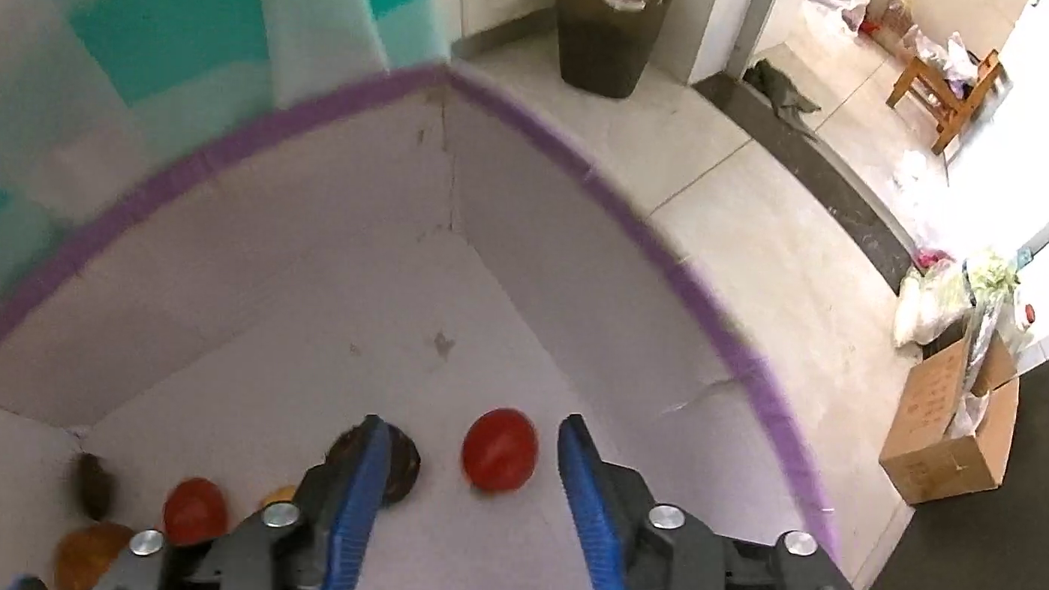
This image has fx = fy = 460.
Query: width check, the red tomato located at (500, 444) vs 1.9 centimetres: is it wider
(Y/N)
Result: Y
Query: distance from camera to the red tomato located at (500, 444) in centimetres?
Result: 18.8 centimetres
